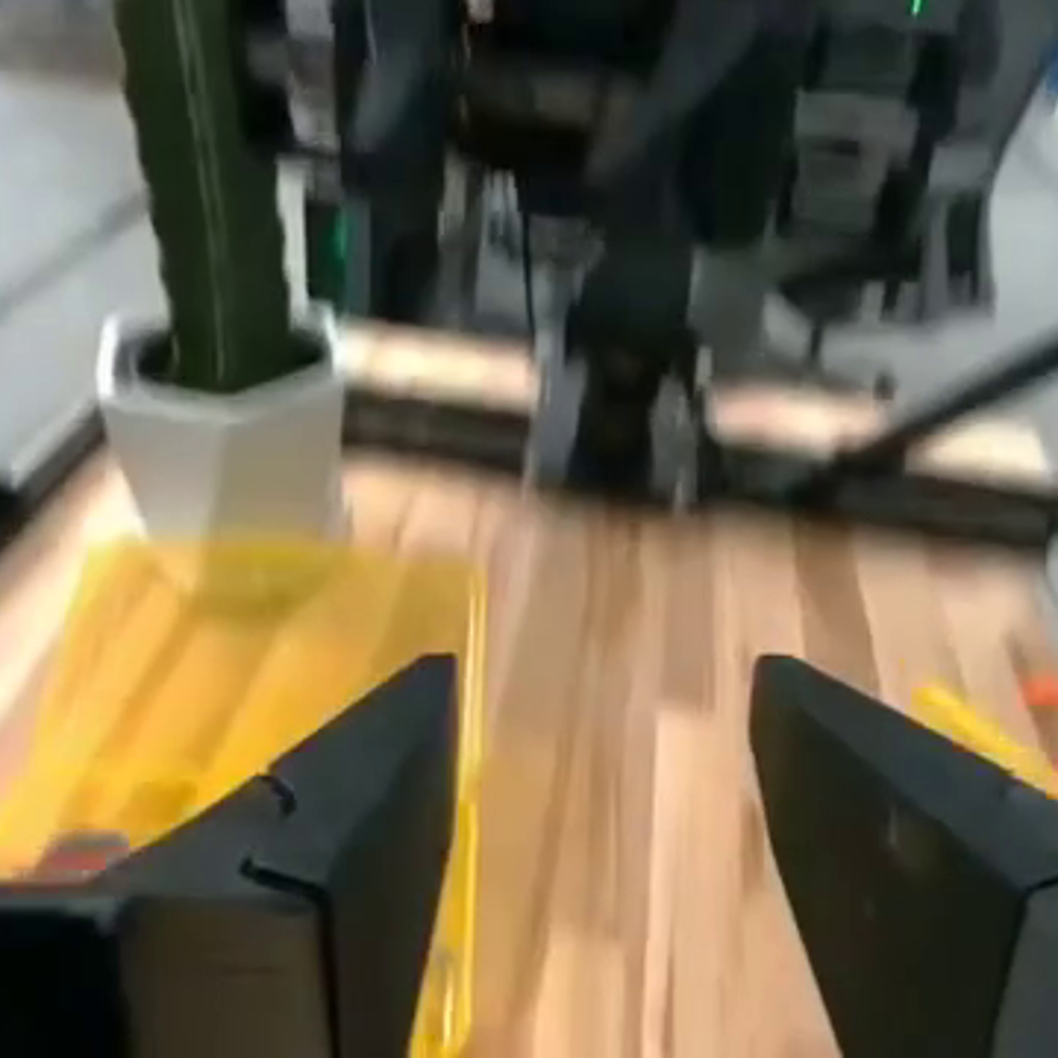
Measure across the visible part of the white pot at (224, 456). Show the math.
Real span ≈ 12.3 cm
Edges: (107, 427), (342, 427)
Apparent span = 342 - 107 = 235 px
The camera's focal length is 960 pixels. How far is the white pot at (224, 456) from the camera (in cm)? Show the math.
Depth = focal length · real span / apparent span = 960 · 12.3 / 235 = 50.2 cm
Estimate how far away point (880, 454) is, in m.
0.679
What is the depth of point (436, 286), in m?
2.562
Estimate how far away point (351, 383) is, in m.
0.756
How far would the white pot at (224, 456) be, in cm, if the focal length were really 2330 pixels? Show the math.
Depth = focal length · real span / apparent span = 2330 · 12.3 / 235 = 122.0 cm
